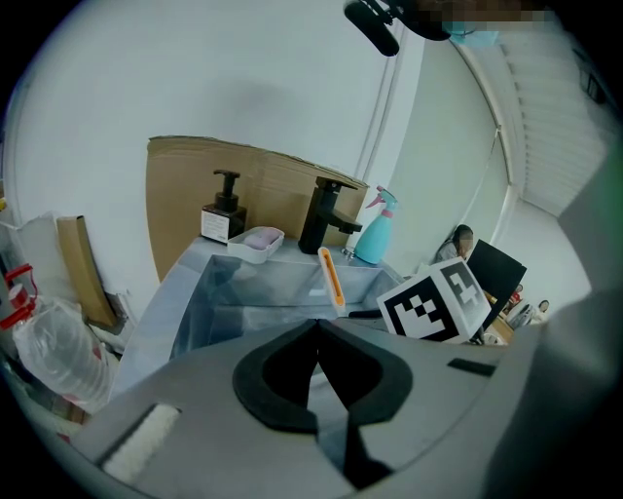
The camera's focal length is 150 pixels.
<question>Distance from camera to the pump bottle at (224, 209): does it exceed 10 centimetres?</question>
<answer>Yes</answer>
